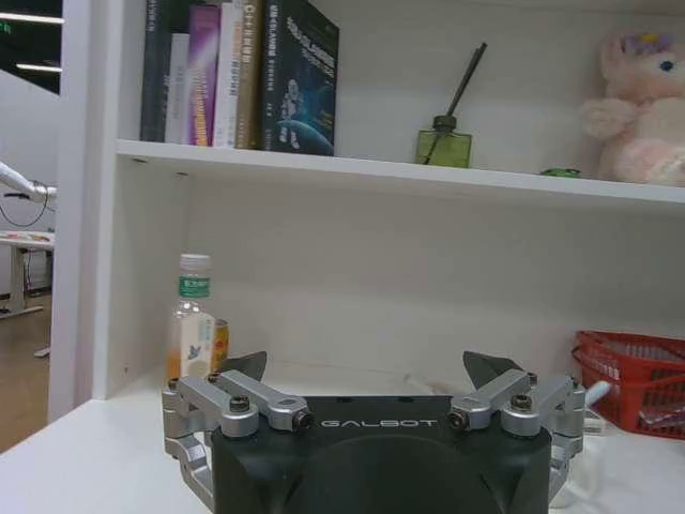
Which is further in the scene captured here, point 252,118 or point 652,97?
point 652,97

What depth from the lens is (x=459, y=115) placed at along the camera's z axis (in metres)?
0.73

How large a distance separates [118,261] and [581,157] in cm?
75.1

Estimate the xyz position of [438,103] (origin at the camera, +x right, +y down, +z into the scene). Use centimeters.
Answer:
(16.1, -27.9, 72.8)

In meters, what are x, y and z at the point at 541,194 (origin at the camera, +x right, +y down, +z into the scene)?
(0.255, -0.091, 0.548)

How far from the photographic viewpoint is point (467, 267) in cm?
74.8

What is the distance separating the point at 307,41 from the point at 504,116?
35.4 cm

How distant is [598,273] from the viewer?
0.74 metres

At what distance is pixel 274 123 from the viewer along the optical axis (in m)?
0.56

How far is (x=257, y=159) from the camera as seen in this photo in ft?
1.70

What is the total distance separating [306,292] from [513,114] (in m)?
0.48

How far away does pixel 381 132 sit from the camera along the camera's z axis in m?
0.73

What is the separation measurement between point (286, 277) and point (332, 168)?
30.3cm

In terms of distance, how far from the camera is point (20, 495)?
1.196ft

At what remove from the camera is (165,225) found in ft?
2.21

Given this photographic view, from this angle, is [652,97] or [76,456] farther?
[652,97]

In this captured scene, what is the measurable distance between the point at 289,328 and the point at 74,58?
0.62 metres

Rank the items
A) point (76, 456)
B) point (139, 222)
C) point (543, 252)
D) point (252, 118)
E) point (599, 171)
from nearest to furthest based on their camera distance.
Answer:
point (76, 456)
point (252, 118)
point (139, 222)
point (599, 171)
point (543, 252)

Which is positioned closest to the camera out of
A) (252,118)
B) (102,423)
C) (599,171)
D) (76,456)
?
(76,456)

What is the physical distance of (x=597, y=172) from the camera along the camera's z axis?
2.377ft

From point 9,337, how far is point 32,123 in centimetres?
238.0

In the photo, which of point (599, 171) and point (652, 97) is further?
point (599, 171)

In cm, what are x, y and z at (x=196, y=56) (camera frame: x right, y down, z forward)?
(-20.4, -28.6, 57.5)
